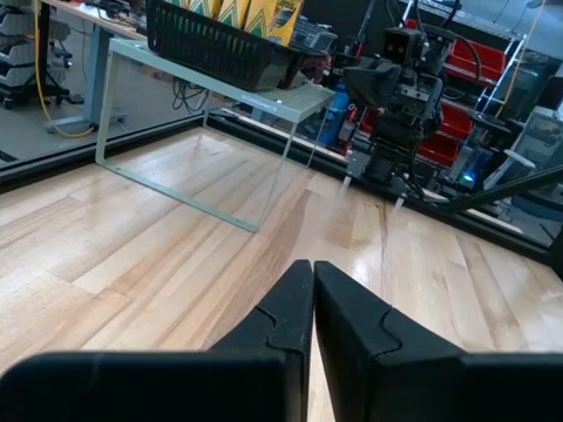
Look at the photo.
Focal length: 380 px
Operator: I wonder if pixel (483, 313) is further away from the camera than pixel (393, 152). Write 1 for yes and 0 for no.
Robot: 0
Operator: Which has more distance from the camera: pixel (134, 267) or pixel (35, 178)? Reply in plain English.
Robot: Pixel (35, 178), it's more distant.
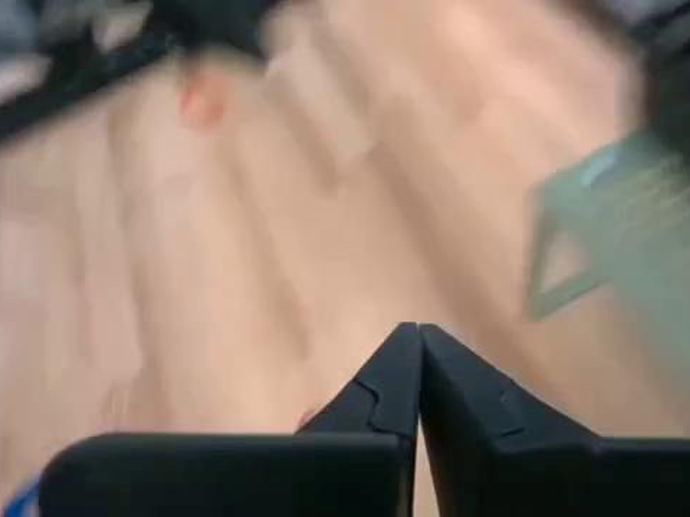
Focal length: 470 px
Operator: I wonder if pixel (476, 341) is further away from the camera than pixel (132, 158). Write 1 for yes and 0 for no.
Robot: 0
Operator: Which has more distance from the camera: pixel (610, 114) or pixel (161, 270)? Reply in plain English.
Robot: Pixel (161, 270), it's more distant.
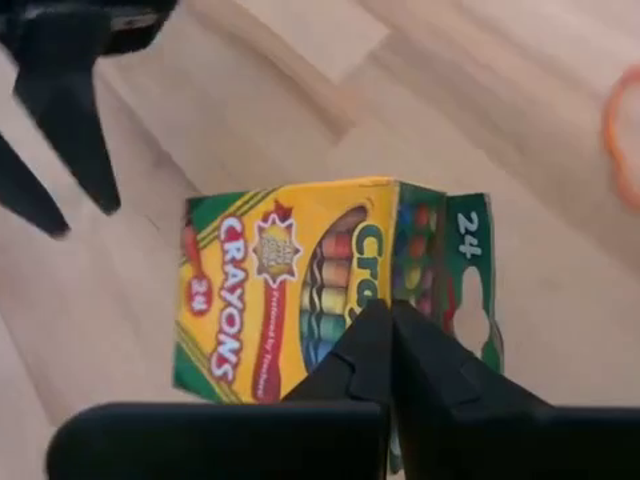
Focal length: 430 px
Operator: I wonder if pixel (431, 35) is further away from the camera than pixel (8, 314). Write 1 for yes and 0 for no.
Robot: 0
Operator: Which has more distance from the camera: pixel (11, 448) or pixel (283, 290)? Reply in plain English.
Robot: Pixel (11, 448), it's more distant.
